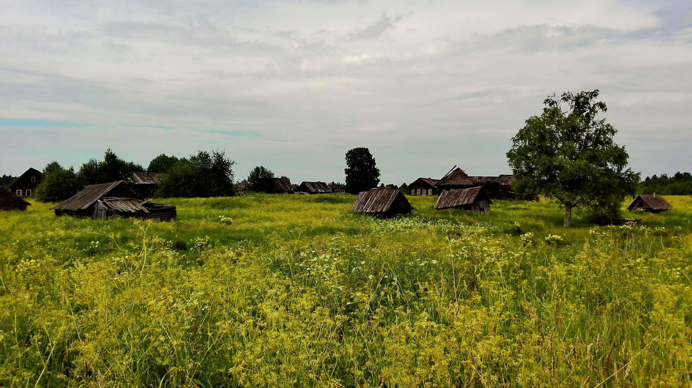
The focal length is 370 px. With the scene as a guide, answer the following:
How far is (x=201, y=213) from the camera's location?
102 ft

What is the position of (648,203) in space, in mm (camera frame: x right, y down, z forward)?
(32814, 998, 39719)

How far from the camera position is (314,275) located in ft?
22.8

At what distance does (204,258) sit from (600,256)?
8.30m

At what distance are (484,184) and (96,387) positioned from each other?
63457mm

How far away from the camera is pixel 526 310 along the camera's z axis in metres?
5.21

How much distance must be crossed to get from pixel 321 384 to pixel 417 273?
4.70 metres

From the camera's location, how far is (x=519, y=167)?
1204 inches

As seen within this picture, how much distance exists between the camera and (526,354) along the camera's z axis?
3266 mm

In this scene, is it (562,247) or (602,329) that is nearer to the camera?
(602,329)

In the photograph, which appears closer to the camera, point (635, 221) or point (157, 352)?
point (157, 352)

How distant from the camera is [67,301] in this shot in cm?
420

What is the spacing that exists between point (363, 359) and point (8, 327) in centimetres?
461

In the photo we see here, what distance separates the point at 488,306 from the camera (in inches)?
212

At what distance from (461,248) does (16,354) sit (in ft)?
25.1

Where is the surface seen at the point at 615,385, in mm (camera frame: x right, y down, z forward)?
(2253, 1602, 3059)

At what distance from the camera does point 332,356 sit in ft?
12.9

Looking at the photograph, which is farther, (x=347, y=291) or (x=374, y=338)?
(x=347, y=291)

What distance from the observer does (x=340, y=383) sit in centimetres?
353

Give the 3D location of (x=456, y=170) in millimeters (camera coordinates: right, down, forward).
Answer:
(20393, -4372, 67750)

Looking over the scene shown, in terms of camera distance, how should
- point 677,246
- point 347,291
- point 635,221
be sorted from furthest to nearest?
1. point 635,221
2. point 677,246
3. point 347,291

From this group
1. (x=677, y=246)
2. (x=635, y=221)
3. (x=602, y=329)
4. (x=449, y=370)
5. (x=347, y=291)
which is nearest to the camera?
(x=449, y=370)

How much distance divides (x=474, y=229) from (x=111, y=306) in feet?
56.4
